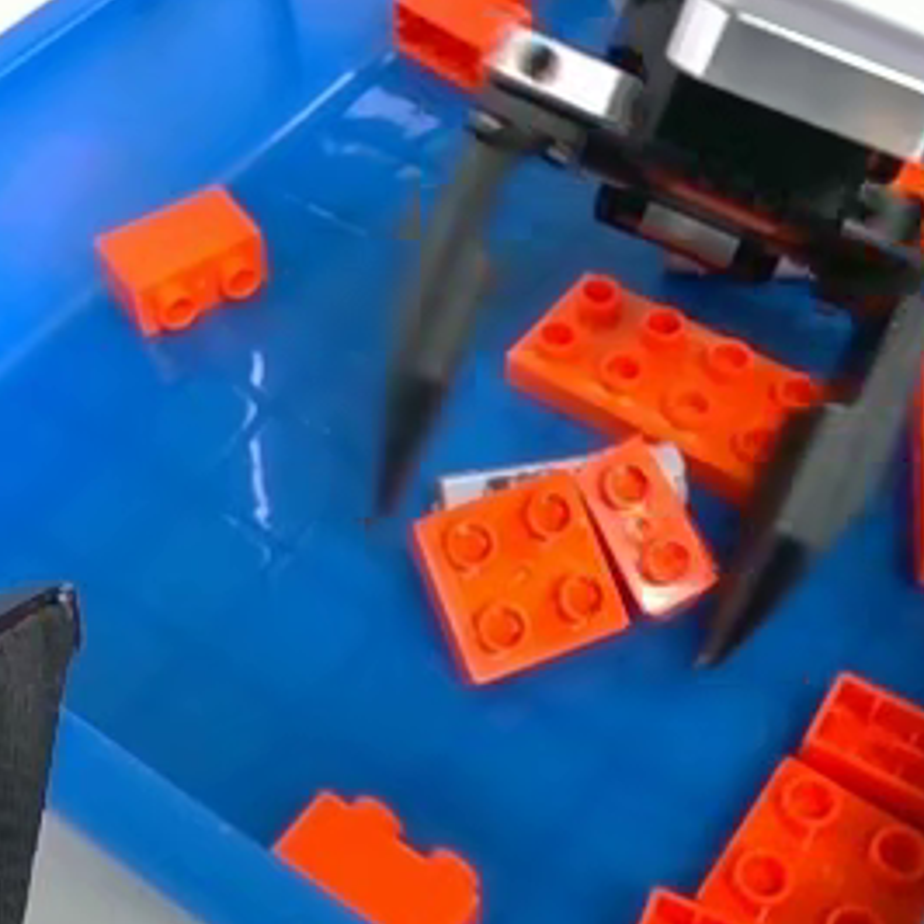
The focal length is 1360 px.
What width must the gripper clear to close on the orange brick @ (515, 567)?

Approx. 1.1 inches.

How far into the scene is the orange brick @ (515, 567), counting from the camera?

Approx. 9.0 inches.

